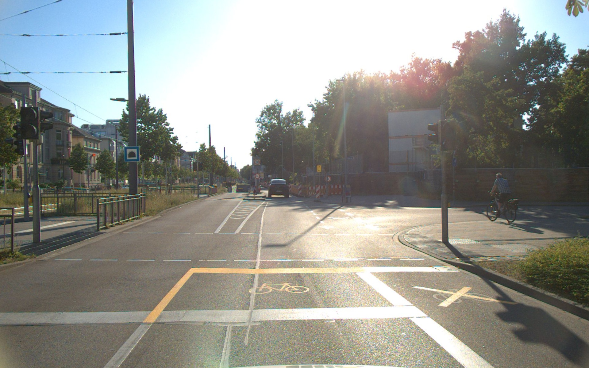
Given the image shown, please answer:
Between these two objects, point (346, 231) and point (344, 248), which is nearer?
point (344, 248)

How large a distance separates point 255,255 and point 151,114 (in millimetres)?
21023

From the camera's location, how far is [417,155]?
54597 mm

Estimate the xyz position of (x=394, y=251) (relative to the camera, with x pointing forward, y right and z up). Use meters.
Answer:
(11.50, 2.20, -1.55)

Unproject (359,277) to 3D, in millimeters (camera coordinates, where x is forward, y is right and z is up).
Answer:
(8313, 1010, -1550)

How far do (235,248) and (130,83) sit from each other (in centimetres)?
1159

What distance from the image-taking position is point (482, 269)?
8.60m

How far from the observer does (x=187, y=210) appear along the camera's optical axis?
84.6 feet

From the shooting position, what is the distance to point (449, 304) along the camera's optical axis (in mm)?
6424

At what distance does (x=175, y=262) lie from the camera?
9776mm

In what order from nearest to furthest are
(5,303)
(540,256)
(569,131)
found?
(5,303)
(540,256)
(569,131)

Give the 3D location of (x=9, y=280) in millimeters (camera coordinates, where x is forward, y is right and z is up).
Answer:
(7691, -4503, -1466)

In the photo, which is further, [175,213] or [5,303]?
[175,213]

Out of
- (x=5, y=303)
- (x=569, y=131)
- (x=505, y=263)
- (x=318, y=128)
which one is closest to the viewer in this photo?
(x=5, y=303)

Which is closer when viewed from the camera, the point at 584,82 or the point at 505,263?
the point at 505,263

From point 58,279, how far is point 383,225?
12068 mm

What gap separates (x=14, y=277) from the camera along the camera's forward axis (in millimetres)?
7842

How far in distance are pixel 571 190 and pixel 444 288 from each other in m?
30.4

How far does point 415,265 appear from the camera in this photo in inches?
372

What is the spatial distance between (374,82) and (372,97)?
2.03 m

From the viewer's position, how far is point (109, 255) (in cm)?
1038

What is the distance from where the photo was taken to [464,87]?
33.3 meters

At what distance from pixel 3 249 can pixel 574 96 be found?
6314 centimetres
